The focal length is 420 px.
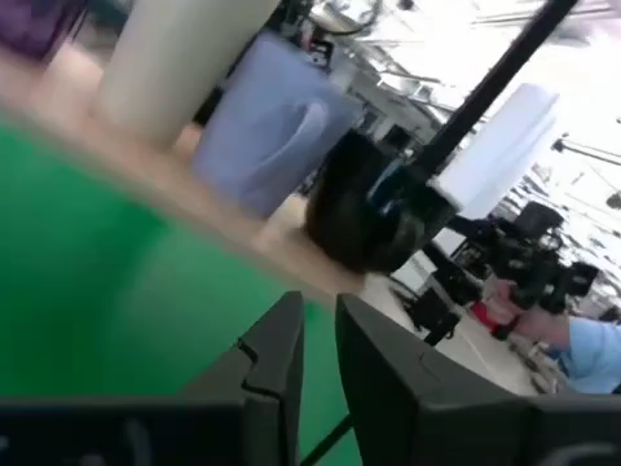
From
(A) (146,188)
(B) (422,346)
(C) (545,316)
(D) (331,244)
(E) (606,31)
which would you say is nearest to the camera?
(B) (422,346)

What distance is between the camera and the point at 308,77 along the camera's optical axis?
0.871ft

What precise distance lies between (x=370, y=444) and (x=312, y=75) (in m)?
0.233

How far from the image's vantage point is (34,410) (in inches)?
1.30

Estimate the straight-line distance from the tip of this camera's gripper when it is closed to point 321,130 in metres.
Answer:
0.191

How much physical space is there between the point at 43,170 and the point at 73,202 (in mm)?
64

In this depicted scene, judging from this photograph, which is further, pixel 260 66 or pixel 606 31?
pixel 606 31

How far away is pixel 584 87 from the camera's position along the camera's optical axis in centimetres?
339.8

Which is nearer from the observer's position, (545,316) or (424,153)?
(545,316)

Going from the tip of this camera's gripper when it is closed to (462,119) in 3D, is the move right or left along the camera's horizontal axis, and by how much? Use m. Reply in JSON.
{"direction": "right", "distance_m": 0.256}

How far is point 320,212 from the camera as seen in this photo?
0.369 meters

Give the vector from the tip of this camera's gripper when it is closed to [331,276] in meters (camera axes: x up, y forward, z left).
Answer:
(-0.016, 0.242, -0.014)

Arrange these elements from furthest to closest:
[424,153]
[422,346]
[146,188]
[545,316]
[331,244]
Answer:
[424,153], [545,316], [331,244], [146,188], [422,346]

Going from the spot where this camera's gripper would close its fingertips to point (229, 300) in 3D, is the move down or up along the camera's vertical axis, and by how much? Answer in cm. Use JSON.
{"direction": "down", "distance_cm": 6.8}

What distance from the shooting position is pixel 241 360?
0.223 ft

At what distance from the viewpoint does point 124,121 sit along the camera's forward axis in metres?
0.283

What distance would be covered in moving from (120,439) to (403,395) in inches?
1.69

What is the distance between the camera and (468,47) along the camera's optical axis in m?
3.398

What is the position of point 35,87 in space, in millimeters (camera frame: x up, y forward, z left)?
(95, 260, 179)

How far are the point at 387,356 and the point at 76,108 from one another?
290mm

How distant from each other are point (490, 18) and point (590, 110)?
41.30 inches

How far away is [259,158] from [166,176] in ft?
0.214

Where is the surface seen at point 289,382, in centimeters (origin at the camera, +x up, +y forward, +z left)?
(-2.3, 6.5, 0.3)

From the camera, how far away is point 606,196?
318.7 centimetres

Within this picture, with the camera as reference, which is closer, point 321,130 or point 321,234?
point 321,130

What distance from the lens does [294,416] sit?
0.076 metres

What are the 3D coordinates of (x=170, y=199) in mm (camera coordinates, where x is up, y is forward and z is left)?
(21, 260, 89)
